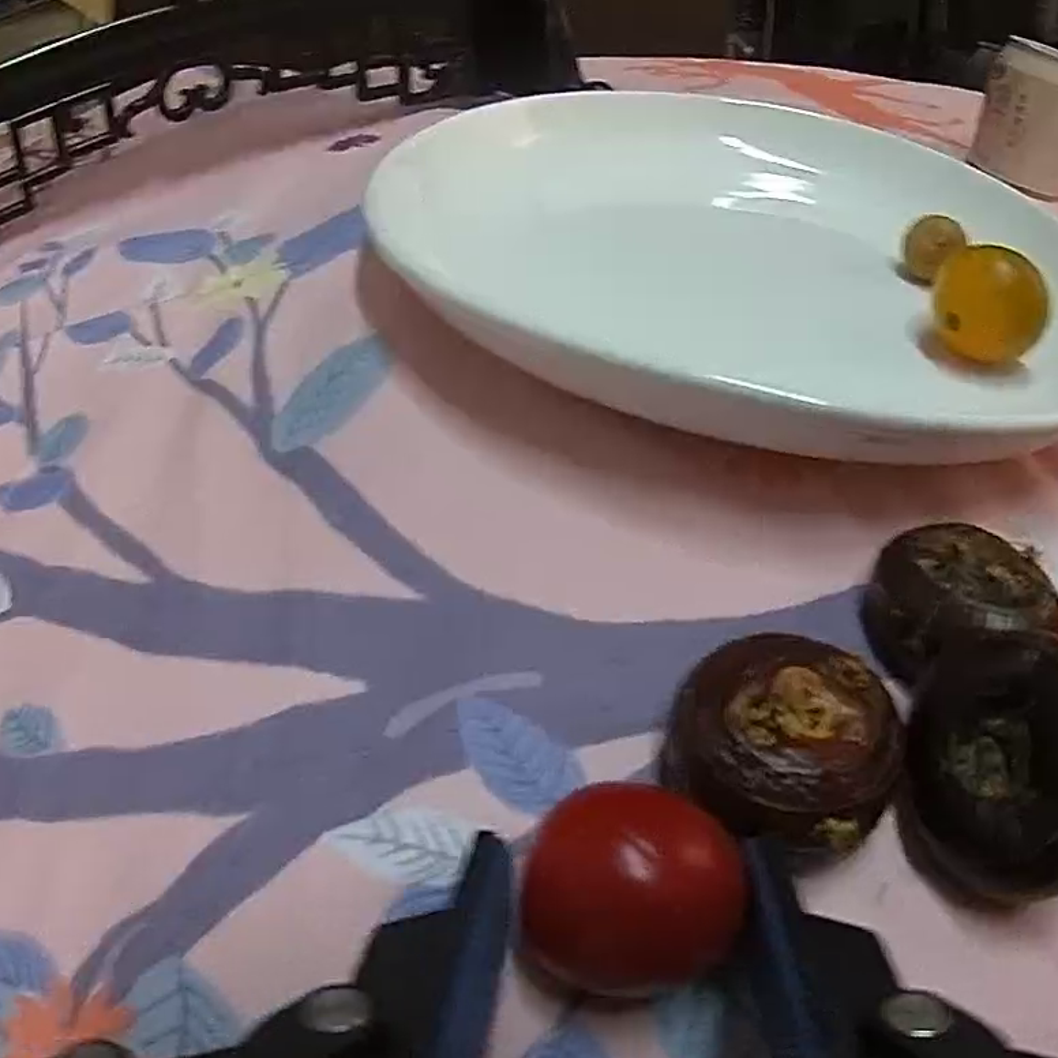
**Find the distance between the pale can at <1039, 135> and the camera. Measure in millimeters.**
362 mm

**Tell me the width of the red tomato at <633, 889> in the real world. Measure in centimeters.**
3.1 cm

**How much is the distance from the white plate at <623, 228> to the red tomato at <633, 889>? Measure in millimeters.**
243 mm

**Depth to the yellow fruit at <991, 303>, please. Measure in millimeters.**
217 mm

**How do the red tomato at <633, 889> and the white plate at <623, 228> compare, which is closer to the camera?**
The red tomato

